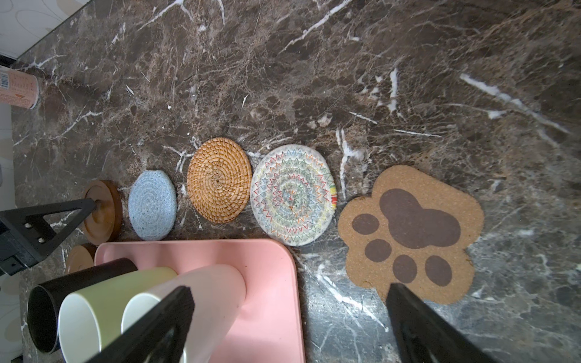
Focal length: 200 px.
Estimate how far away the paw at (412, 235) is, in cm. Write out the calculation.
Actual span ≈ 11.8 cm
Edges: (381, 299), (439, 181)
Span in the image = sqrt((439 - 381)^2 + (299 - 181)^2) = 131 px
Distance from the camera = focal length * actual span / span in the image = 200 * 11.8 / 131 = 18.0 cm
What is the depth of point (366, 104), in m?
0.209
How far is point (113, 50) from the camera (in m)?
0.364
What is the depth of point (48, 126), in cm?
45.1
